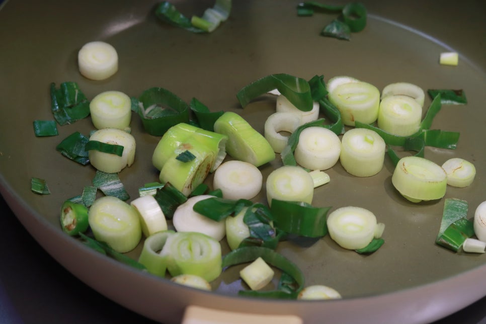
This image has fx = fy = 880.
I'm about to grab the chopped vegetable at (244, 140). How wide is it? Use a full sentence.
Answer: In reality, the chopped vegetable at (244, 140) is 0.7 inches wide.
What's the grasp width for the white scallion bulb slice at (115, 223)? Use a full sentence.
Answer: The width across the white scallion bulb slice at (115, 223) works out to 0.9 inches.
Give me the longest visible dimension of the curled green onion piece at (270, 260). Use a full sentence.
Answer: The estimated length of the curled green onion piece at (270, 260) is 1.5 inches.
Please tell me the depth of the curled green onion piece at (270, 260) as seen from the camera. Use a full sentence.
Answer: The camera depth at the curled green onion piece at (270, 260) is 16.2 inches.
